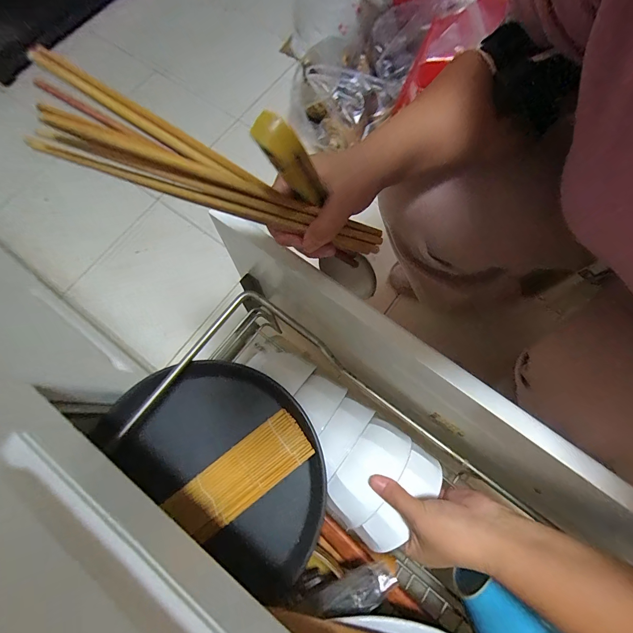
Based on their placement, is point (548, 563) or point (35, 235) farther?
point (35, 235)

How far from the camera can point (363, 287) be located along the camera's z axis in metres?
0.47

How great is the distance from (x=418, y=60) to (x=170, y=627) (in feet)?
2.44

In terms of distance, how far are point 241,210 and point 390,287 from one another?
54.0 centimetres

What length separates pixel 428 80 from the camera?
0.54 meters

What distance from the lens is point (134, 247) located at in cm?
77.8

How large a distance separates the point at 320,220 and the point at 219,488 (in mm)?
287

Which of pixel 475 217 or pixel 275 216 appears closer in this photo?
pixel 275 216

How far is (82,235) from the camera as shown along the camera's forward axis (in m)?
0.80

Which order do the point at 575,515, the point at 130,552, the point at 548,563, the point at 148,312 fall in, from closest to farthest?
the point at 130,552
the point at 548,563
the point at 575,515
the point at 148,312

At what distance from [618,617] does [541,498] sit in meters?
0.14

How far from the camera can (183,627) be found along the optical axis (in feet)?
0.55

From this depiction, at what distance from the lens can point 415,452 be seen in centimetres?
36.5

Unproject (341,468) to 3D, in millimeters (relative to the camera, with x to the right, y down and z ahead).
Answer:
(26, 159, 351)

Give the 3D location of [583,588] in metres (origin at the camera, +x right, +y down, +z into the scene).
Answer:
(0.190, 0.194, 0.239)

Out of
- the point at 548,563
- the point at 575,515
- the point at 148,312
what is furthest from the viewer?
the point at 148,312

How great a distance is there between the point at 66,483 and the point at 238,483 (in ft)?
0.59

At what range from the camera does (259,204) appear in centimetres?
22.8

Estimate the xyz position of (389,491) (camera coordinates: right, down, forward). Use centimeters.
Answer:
(7.1, 17.0, 32.4)

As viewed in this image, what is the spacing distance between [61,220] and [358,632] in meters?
0.92

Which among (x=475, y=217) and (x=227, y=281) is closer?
(x=475, y=217)

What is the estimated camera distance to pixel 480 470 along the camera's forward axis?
0.39 m

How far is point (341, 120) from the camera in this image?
2.358 feet
